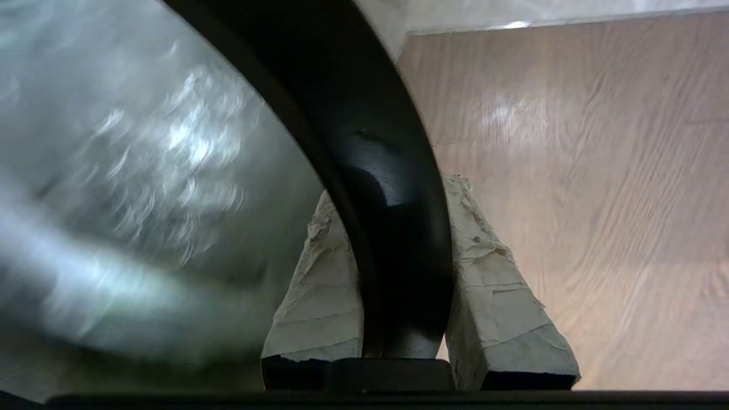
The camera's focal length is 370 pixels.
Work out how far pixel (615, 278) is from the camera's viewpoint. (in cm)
55.7
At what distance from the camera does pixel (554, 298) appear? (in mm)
575
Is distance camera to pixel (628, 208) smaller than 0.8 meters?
Yes.
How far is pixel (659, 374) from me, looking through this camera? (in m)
0.658
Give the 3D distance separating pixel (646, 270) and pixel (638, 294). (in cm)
4.9
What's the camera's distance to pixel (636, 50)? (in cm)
40.8
